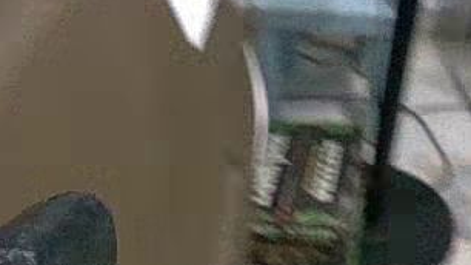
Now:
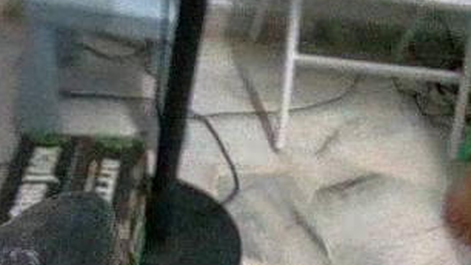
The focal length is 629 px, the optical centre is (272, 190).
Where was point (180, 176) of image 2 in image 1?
[394, 163]
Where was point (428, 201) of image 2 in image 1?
out of view
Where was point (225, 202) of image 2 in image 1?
[437, 187]
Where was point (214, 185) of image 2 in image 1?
[426, 172]
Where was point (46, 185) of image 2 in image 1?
[281, 167]
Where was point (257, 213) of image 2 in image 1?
[470, 198]
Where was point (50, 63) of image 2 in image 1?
[276, 64]
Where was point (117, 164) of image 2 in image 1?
[341, 148]
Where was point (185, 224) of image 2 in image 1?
[399, 205]
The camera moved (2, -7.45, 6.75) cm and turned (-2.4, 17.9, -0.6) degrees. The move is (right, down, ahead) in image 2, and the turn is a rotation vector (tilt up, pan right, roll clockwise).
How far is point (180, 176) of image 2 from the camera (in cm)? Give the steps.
Same point in image 1: (394, 163)
Lens distortion: small
With the camera's turn undone = (394, 163) rotated by (2.4, -17.9, 0.6) degrees = (196, 137)
Shift in y = 137 - 176 = -39 px
Pixels from centre = 137 - 190 = -53 px
Depth = (focal length * move down - pixels from centre * move ahead) / shift = (629 * (-7.45) - (-53) * 6.75) / (-39) = (-4686.05 - (-357.75)) / (-39) = -4328.3 / (-39) = 111.0 cm
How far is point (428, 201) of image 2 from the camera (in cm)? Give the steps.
Same point in image 1: out of view, so can't triangulate
Depth by eye: about 125.1 cm
